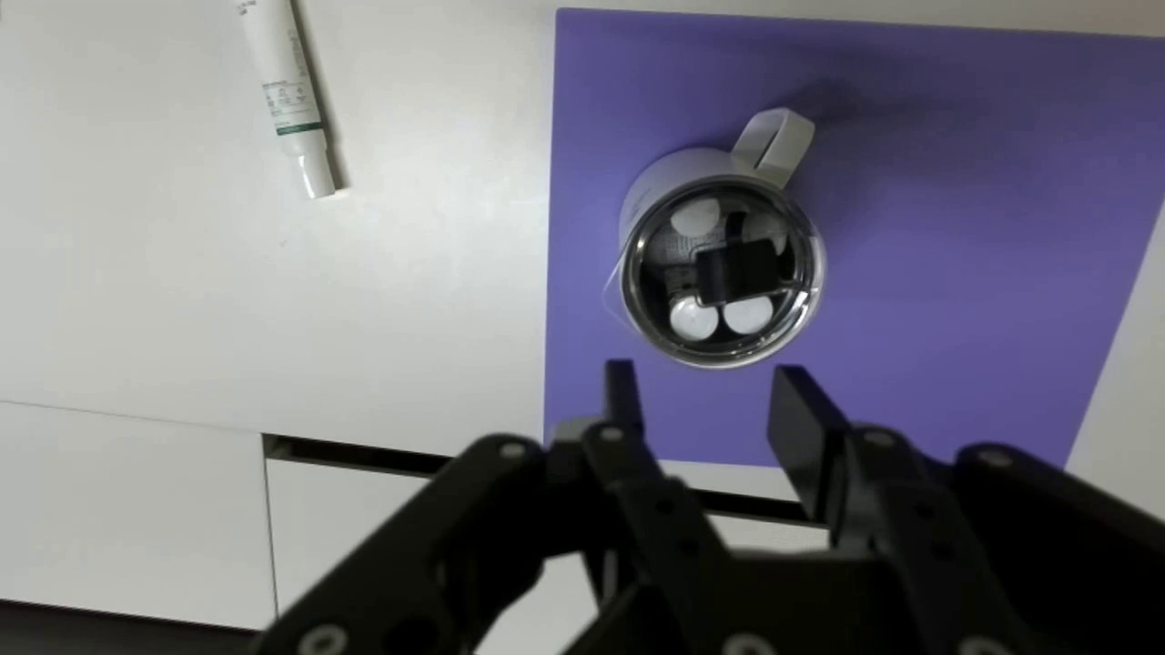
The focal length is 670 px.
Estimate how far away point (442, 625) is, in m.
0.08
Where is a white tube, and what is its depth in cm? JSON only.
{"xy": [309, 142], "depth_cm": 35.0}
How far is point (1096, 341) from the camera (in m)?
0.39
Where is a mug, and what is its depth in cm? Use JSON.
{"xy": [722, 260], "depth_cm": 28.7}
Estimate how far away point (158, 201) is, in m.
0.38
